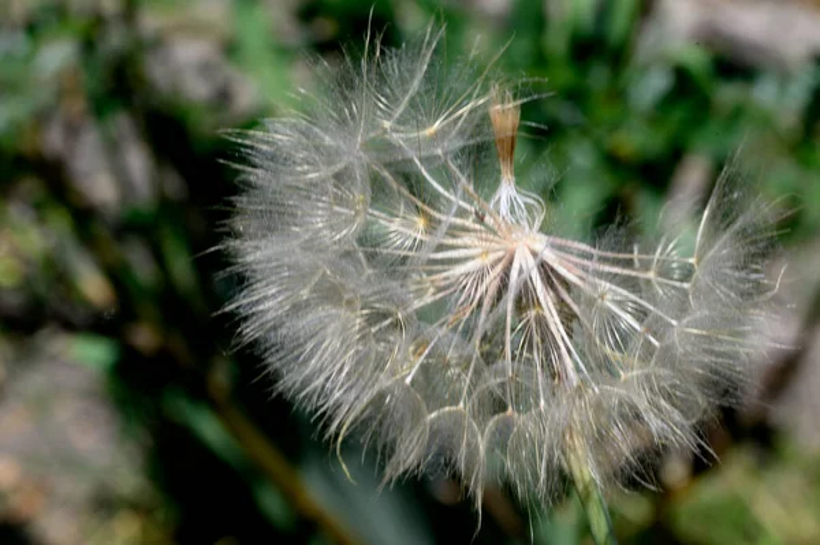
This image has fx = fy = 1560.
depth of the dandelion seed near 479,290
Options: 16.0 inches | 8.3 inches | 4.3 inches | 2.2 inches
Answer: 8.3 inches
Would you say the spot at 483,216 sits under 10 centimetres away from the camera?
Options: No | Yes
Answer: No
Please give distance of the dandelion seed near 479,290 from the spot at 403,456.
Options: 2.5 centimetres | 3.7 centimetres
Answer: 2.5 centimetres
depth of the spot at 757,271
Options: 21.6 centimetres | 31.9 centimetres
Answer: 21.6 centimetres
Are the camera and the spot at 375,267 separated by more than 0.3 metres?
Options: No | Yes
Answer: No
